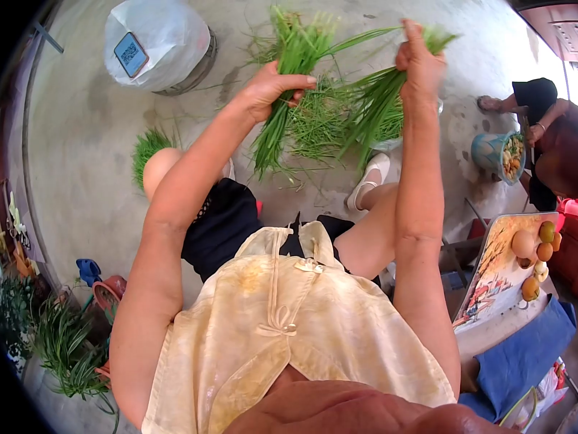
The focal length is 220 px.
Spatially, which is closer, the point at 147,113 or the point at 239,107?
the point at 239,107

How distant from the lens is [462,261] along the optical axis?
0.945 m

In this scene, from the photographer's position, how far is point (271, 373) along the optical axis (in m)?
0.160

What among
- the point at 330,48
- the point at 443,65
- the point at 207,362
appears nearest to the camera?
the point at 207,362

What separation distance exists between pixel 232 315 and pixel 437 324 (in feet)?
0.760

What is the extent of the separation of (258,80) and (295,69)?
59mm

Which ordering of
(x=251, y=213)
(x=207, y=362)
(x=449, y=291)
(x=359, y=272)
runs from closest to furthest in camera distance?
(x=207, y=362) → (x=359, y=272) → (x=251, y=213) → (x=449, y=291)

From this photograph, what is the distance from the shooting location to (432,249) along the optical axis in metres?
0.288

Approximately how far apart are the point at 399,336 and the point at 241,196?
45.5 centimetres

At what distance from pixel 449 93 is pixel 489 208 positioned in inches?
27.83

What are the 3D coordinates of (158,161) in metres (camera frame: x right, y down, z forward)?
(-0.225, -0.092, 0.325)

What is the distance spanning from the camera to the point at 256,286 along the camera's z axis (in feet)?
0.912

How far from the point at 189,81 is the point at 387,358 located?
892 millimetres

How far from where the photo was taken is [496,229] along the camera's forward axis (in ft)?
1.131

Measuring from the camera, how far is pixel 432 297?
0.224 metres

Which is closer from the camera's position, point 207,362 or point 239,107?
point 207,362

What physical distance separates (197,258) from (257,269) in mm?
219

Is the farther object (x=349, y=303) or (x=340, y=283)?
(x=340, y=283)

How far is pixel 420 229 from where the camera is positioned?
0.305 m

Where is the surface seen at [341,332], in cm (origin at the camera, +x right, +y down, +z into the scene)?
(5.3, 12.3, 20.8)

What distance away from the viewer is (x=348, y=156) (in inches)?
31.45

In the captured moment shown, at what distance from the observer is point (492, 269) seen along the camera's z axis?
1.264 ft

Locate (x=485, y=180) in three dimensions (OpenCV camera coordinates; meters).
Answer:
(0.966, -0.178, 0.770)
